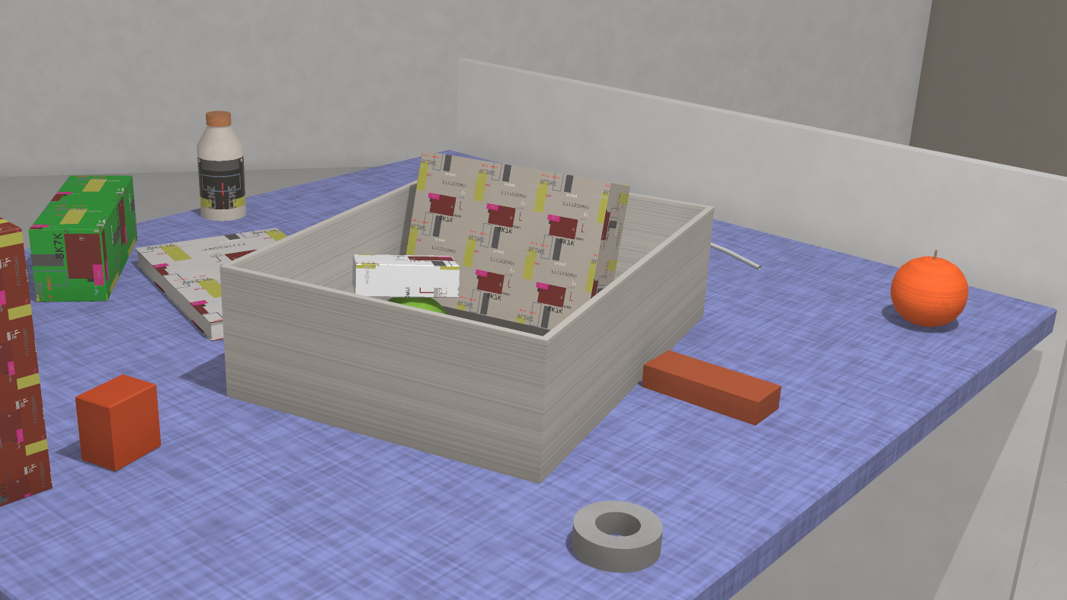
camera-to-box at (517, 236) distance ... 45.9 in
the block at (712, 387) depth estimate ... 41.1 in
farther from camera (the point at (495, 435) vs the point at (956, 532)) ... the point at (956, 532)
greater camera distance (the point at (522, 361), the point at (94, 368)) ... the point at (94, 368)
measured depth of the point at (481, 59) ... 165.4 in
the point at (425, 221) distance from viewpoint ... 47.5 in
